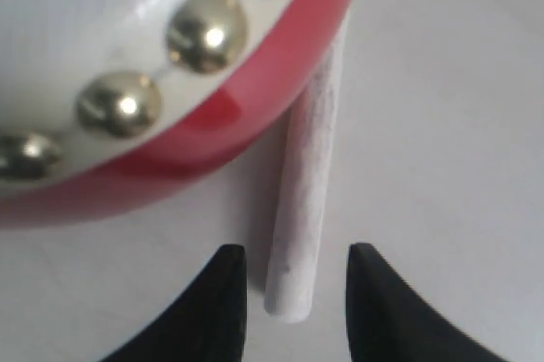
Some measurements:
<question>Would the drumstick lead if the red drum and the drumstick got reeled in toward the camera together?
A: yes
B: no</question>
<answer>B</answer>
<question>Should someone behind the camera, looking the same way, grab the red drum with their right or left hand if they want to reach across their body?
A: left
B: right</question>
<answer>B</answer>
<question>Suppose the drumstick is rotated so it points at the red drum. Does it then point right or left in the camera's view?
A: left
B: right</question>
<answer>A</answer>
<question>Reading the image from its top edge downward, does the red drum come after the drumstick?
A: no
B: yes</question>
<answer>A</answer>
